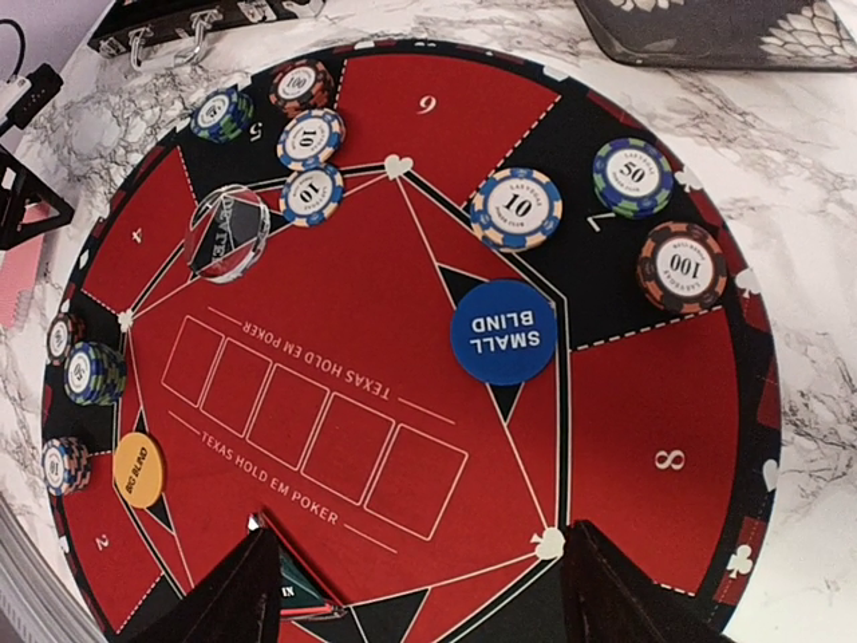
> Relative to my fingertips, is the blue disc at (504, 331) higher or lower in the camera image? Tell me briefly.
The blue disc at (504, 331) is higher in the camera image.
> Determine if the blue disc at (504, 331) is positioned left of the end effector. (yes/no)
no
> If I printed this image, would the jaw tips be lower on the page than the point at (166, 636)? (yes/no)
No.
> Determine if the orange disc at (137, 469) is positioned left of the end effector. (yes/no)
yes
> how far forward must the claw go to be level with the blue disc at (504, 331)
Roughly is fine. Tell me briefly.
About 0.12 m, forward only.
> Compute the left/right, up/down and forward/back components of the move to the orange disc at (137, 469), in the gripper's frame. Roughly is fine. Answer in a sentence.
You'd move 0.18 m to the left, 0.10 m down and 0.12 m forward.
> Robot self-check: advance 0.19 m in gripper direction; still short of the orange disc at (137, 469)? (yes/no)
no
